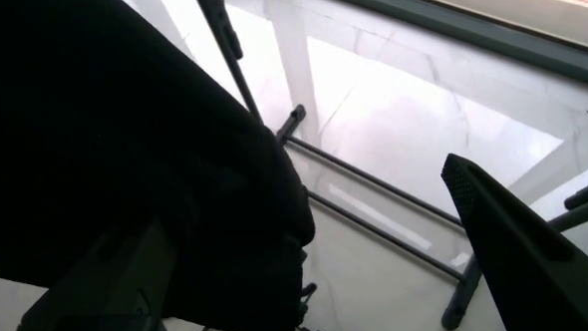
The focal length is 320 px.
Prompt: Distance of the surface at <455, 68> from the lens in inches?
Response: About 45.5 inches.

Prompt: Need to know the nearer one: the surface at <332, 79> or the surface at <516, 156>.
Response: The surface at <516, 156>.

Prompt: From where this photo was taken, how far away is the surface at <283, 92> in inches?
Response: About 48.5 inches.

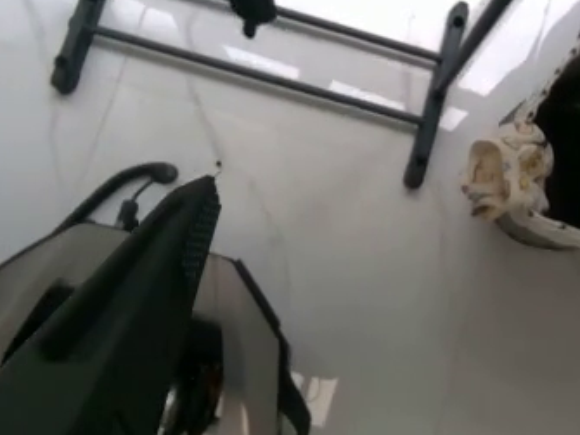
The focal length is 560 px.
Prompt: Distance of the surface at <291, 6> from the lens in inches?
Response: About 46.1 inches.

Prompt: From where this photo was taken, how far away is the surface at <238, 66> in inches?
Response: About 45.3 inches.

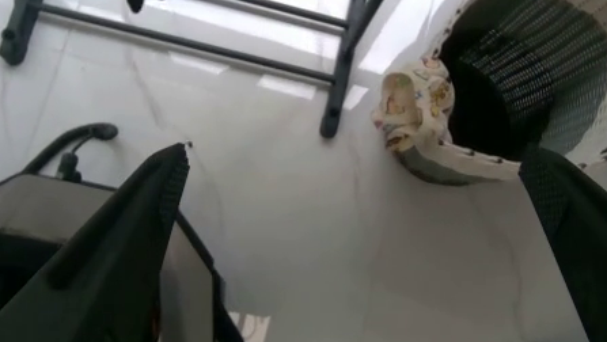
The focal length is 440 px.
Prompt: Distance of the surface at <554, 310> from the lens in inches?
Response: About 42.4 inches.

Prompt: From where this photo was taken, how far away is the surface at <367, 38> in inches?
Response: About 42.6 inches.

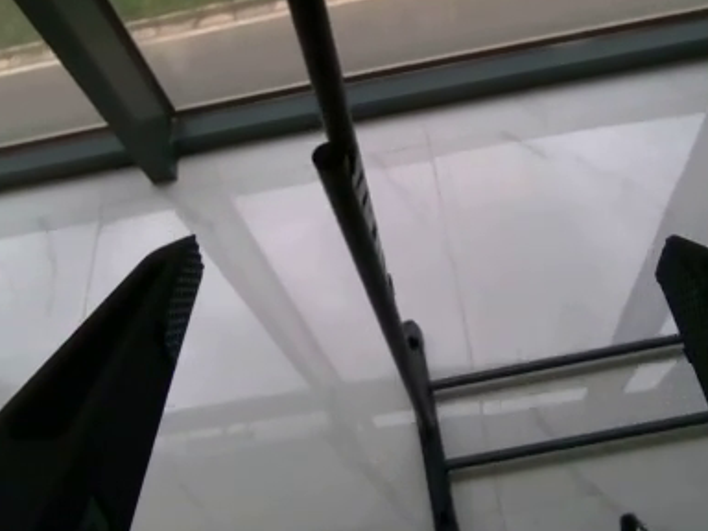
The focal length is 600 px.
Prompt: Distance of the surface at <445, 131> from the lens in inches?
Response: About 52.4 inches.

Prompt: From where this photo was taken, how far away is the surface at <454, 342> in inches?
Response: About 43.4 inches.

